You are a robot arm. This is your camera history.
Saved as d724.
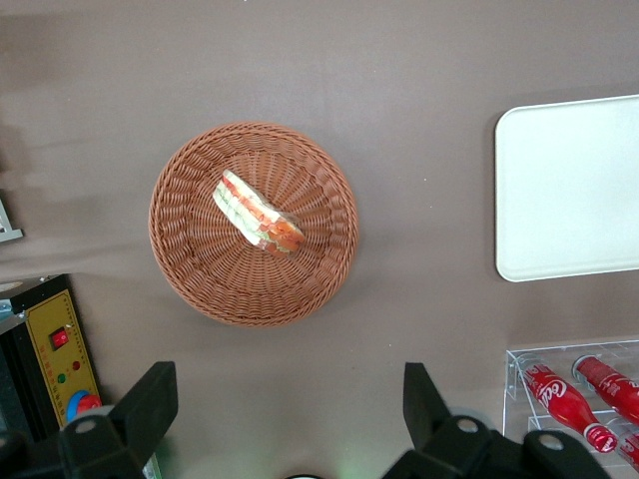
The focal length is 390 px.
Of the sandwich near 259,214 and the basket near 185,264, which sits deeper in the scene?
The basket.

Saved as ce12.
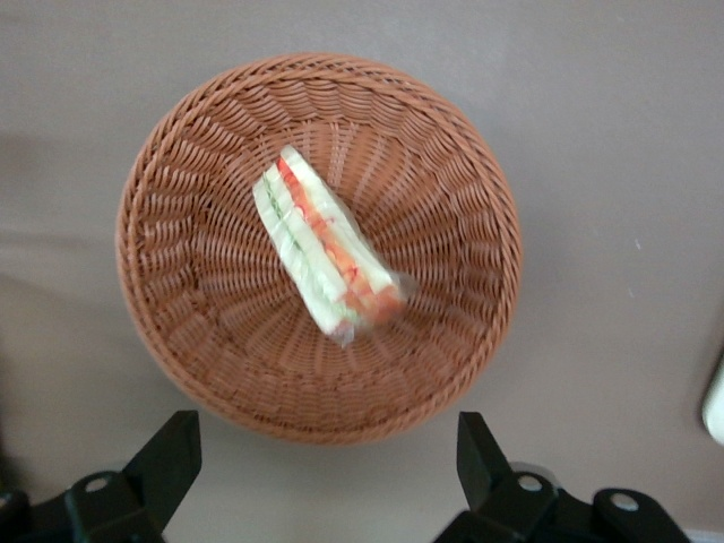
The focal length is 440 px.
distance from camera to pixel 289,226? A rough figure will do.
29 centimetres.

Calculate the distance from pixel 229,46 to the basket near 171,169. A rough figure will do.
10 centimetres.

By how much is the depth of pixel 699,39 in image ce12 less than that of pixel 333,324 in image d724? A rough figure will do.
32 centimetres.

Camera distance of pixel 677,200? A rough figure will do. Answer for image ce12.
35 centimetres.

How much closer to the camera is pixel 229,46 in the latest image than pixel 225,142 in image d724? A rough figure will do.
21 centimetres.

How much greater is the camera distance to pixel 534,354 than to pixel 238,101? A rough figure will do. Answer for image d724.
9 centimetres.

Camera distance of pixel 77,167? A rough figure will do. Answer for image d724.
58 centimetres.

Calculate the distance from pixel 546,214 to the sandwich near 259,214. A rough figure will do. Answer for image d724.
44 centimetres.

